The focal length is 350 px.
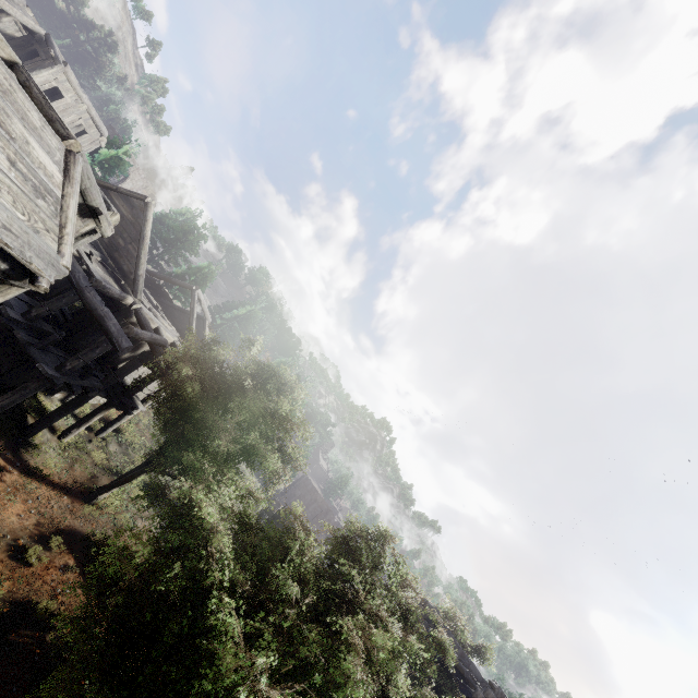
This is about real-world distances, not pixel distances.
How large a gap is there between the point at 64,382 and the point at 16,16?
68.4 ft

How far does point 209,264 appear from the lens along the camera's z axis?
3650 centimetres

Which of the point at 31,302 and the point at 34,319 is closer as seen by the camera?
the point at 34,319

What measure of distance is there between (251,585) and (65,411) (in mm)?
11221

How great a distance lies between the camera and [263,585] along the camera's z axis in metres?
7.79

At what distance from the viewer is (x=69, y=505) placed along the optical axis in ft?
43.3

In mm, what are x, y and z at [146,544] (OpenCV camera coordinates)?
(-3419, 3309, 5898)

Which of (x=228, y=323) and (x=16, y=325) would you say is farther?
(x=228, y=323)

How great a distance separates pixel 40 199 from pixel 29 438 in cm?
1239

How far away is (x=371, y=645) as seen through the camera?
7.16 m

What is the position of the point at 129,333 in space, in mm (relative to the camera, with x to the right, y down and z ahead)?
(-8274, -595, 13141)

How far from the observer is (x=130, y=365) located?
14727mm

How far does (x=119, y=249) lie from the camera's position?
16250mm

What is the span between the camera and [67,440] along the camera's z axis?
1551cm

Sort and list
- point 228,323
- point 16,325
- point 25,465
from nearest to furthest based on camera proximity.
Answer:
point 16,325, point 25,465, point 228,323

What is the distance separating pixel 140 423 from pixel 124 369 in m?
9.93

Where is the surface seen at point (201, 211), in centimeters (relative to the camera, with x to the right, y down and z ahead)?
(-2566, -2395, 6059)

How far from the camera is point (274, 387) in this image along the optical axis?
49.6 feet

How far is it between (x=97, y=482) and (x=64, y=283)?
28.9 ft

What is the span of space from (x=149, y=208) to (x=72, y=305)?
1129 centimetres

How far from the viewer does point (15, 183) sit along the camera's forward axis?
17.4 feet

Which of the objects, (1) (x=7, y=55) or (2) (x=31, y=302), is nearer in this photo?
(1) (x=7, y=55)

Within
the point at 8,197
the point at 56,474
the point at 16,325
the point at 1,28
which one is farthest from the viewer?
the point at 1,28
